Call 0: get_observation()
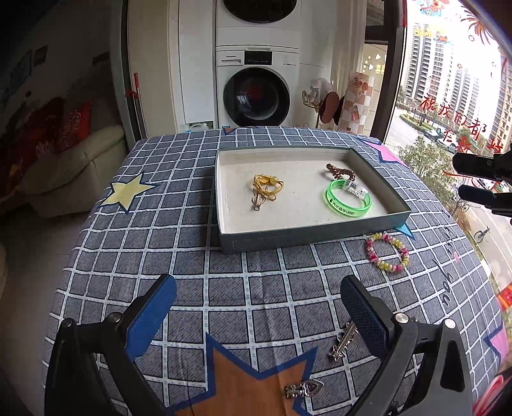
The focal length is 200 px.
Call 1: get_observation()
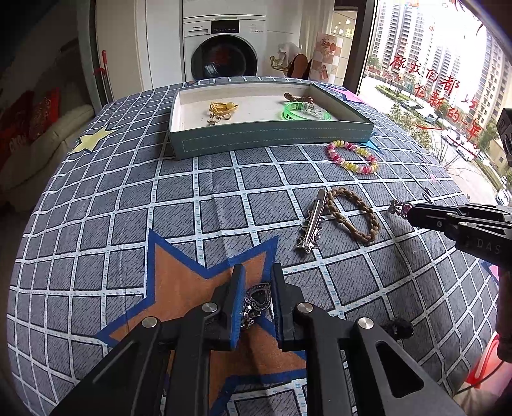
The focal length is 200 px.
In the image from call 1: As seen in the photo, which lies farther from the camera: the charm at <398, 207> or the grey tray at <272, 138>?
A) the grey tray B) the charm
A)
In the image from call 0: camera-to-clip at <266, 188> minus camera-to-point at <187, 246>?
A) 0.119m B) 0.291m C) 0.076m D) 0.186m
C)
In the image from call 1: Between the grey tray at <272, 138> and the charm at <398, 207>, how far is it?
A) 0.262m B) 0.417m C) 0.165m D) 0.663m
C)
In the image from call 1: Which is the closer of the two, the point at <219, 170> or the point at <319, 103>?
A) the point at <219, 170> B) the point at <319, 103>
A)
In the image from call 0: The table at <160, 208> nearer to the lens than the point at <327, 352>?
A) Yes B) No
B)
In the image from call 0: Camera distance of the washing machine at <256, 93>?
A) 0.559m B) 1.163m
B)
